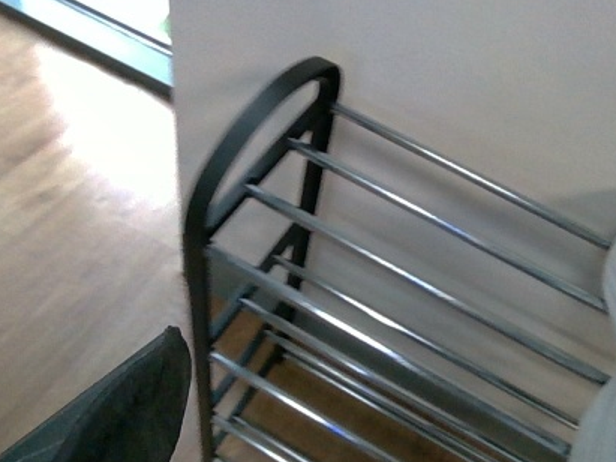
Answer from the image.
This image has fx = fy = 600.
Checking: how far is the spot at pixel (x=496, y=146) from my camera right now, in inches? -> 17.2
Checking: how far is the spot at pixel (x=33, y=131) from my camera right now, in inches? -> 46.9
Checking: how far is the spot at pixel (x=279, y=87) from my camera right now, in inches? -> 14.6
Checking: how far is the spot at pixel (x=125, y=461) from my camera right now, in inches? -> 3.3
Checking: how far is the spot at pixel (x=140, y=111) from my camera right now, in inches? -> 49.6
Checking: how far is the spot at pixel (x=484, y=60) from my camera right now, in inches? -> 15.9
